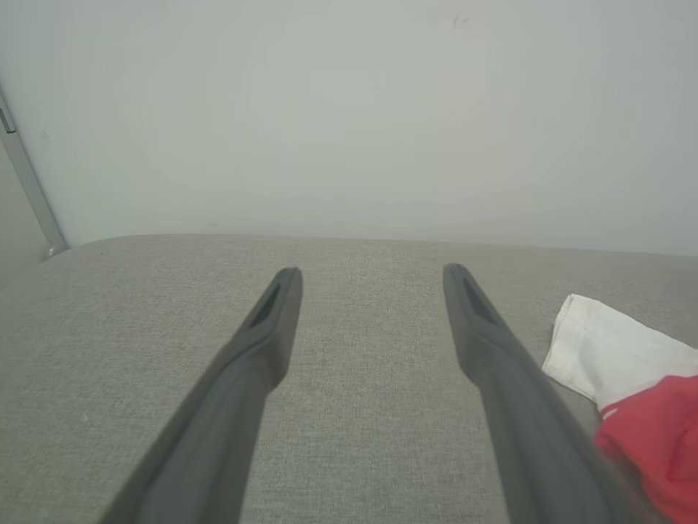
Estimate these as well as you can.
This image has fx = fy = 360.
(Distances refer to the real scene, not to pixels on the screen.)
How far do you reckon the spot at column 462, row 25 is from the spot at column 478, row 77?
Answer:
0.068 m
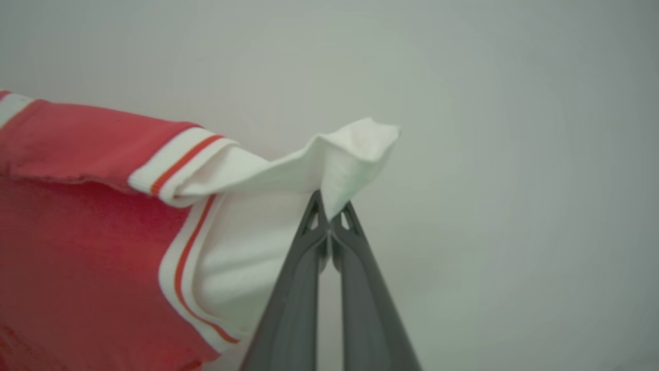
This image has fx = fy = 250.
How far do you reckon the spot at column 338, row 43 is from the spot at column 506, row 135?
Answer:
0.166 m
